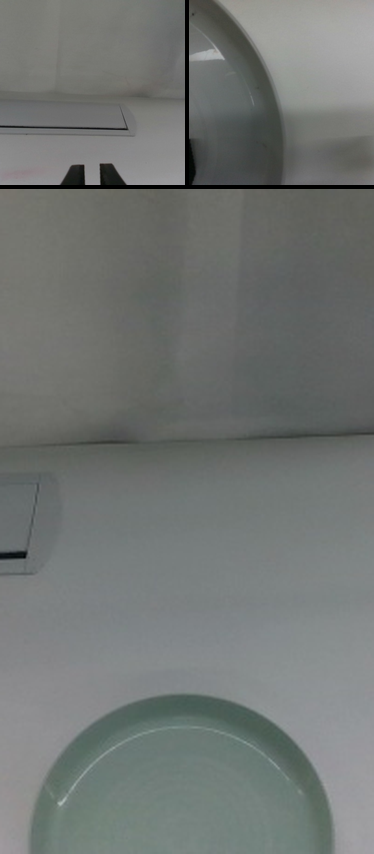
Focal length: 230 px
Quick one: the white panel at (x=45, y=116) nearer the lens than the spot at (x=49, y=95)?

Yes.

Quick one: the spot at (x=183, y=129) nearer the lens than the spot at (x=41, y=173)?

No.

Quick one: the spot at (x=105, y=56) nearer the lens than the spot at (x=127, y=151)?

No.

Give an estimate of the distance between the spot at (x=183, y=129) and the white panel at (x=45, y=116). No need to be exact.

28 cm.

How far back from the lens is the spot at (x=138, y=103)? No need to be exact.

55 cm.

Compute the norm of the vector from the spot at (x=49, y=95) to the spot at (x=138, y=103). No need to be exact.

21 cm.

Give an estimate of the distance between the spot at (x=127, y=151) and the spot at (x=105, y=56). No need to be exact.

23 cm.

